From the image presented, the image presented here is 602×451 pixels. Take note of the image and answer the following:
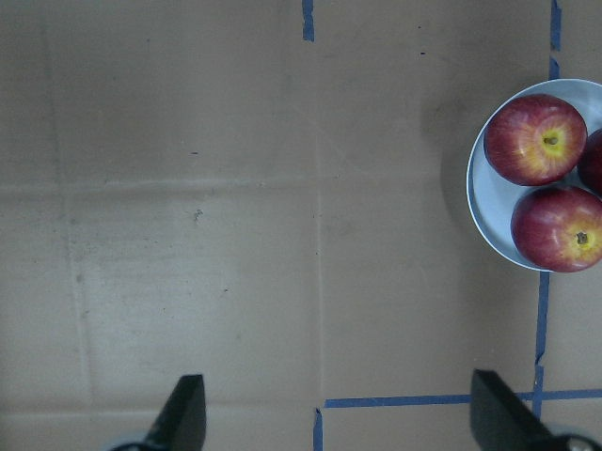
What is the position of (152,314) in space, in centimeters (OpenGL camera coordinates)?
(-15.3, -8.9, -44.6)

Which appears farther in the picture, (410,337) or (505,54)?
(410,337)

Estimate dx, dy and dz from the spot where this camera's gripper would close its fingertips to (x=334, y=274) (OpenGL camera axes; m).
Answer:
(0.020, 0.009, -0.281)

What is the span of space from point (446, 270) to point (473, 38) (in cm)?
22.2

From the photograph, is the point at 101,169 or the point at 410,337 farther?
the point at 410,337

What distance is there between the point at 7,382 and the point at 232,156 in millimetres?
337

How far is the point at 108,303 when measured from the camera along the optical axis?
17.48 inches

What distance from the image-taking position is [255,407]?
462 millimetres

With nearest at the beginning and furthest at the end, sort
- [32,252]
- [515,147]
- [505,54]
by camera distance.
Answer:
[515,147]
[505,54]
[32,252]

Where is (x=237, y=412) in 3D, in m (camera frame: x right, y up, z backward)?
(-0.069, -0.197, -0.463)

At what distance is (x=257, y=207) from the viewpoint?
0.430m

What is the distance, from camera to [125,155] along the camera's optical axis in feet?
1.384

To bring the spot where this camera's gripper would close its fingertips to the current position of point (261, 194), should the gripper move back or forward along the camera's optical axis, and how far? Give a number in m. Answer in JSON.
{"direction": "forward", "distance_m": 0.268}

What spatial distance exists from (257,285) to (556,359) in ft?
1.058

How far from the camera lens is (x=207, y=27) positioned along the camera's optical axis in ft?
1.326

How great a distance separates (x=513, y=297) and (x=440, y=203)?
12.5 cm

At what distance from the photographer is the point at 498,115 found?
373mm

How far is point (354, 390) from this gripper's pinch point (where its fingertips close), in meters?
0.324

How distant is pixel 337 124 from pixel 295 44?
83 mm

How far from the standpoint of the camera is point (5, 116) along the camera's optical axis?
41.5 centimetres

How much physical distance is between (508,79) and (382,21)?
131 millimetres

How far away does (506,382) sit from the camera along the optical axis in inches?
18.11

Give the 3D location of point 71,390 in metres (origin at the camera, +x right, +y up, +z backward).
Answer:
(-0.243, -0.172, -0.457)

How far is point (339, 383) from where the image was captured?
459 millimetres

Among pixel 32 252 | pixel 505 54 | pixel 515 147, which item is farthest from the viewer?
pixel 32 252

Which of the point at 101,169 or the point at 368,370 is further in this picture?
the point at 368,370

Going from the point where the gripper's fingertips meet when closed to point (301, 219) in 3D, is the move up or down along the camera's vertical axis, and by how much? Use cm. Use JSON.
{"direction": "up", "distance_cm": 6.5}
